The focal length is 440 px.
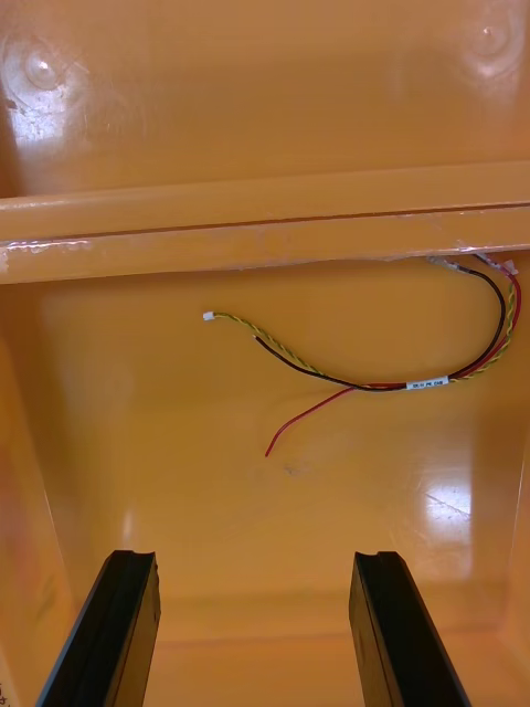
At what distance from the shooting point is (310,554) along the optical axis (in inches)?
11.40

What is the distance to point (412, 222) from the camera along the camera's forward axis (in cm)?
16.4

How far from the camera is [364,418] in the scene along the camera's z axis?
0.26 meters

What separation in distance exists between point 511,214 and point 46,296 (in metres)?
0.22

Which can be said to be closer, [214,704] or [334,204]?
[334,204]

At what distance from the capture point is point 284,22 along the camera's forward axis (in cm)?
19.8

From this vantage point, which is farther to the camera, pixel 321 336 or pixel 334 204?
pixel 321 336

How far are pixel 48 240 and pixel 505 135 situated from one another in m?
0.22

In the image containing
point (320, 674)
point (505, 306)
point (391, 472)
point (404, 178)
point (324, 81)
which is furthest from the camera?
point (320, 674)

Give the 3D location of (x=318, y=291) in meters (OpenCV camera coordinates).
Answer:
(0.034, -0.034, 0.236)

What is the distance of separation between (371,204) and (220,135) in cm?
9.4

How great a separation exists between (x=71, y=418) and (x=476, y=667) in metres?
0.32

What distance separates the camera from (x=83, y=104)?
207 millimetres

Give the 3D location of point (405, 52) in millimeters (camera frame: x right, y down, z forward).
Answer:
(70, -141, 202)

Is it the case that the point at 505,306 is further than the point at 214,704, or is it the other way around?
the point at 214,704

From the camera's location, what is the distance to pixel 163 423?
259mm

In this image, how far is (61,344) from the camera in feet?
0.80

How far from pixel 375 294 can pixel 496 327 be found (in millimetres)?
73

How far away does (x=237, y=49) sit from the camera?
20.1cm

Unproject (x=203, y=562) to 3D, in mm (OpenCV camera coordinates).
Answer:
(-35, 141, 291)

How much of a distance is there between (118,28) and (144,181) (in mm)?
66

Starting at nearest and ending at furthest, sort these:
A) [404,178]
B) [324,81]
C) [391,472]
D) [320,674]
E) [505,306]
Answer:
[404,178], [324,81], [505,306], [391,472], [320,674]

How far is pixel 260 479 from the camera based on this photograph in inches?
10.69
